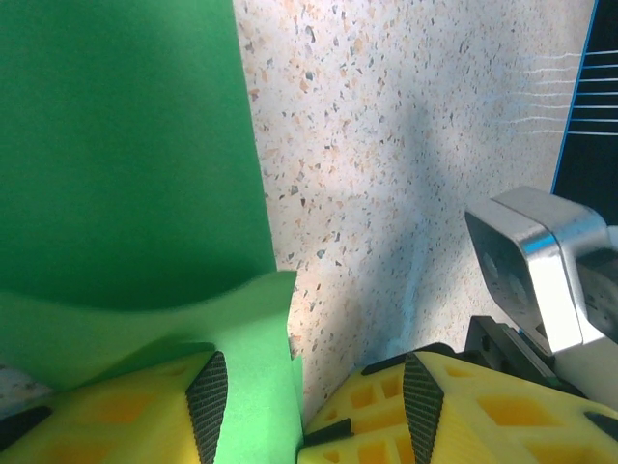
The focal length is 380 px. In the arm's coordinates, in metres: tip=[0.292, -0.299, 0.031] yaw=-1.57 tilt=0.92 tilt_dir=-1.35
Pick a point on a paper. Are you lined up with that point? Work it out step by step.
Paper: pixel (246, 377)
Spot straight below the gripper: (259, 341)
Gap right in the image ≈ -0.005 m
Gap up in the image ≈ -0.010 m
Image right, in the arm's axes = (cos(yaw), sin(yaw)) = (cos(-1.57), sin(-1.57)) = (0.001, -1.000)
Image up, in the arm's axes = (-sin(yaw), cos(yaw)) = (1.000, 0.001)
Move = gap right · image right + gap up · image up = -0.005 · (0.001, -1.000) + (-0.010) · (1.000, 0.001) = (-0.010, 0.005) m
Target = tip + move = (0.292, -0.299) + (-0.010, 0.005) = (0.282, -0.294) m
Distance to move = √((-0.010)² + 0.005²) = 0.011 m
Lined up (within 0.02 m)? 0.011 < 0.02, so yes
